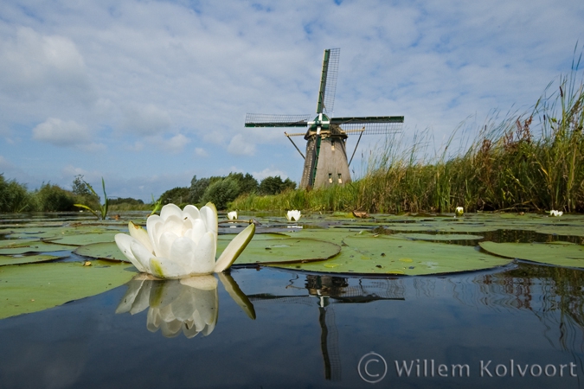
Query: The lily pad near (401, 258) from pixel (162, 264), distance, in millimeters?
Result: Estimated: 250mm.
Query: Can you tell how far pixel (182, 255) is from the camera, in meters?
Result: Looks like 0.358m.
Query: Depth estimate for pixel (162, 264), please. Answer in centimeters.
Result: Roughly 35.3cm.
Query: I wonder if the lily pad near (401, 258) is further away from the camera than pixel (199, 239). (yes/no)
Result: Yes.
